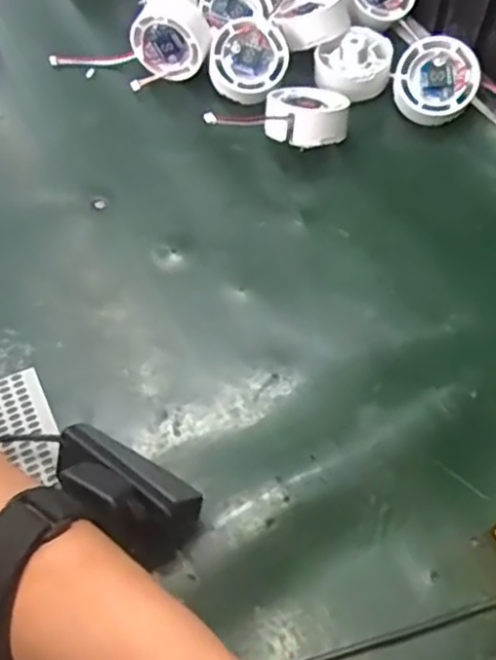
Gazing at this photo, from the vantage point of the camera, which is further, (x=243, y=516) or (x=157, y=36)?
(x=157, y=36)

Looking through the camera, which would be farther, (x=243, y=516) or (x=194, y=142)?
(x=194, y=142)

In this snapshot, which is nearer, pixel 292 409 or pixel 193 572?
pixel 193 572

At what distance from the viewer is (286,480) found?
1.192 ft

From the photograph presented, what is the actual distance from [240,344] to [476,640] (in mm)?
184

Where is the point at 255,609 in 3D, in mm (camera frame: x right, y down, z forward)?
(3, 128, 337)

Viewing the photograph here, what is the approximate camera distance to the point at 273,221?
45.1 cm

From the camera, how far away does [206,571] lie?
0.344m

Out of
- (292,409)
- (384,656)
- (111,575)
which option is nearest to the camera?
(111,575)

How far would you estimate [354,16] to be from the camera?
51.0cm

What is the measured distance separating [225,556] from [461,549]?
0.374ft

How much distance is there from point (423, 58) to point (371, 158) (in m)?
0.076

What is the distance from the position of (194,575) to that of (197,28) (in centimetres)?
35.8

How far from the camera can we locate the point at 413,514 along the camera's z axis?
0.359 m

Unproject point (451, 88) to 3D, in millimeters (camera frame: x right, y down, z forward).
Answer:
(138, -165, 472)

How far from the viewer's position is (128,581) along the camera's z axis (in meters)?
0.279

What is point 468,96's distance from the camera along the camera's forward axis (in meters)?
0.471

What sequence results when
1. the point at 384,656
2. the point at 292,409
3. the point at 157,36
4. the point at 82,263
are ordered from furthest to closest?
1. the point at 157,36
2. the point at 82,263
3. the point at 292,409
4. the point at 384,656

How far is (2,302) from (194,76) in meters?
0.221

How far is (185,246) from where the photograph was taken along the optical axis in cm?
43.8

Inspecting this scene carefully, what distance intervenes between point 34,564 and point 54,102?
0.335m

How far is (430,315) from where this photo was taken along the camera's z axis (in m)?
0.416

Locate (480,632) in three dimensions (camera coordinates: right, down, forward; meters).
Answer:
(0.106, 0.137, 0.336)
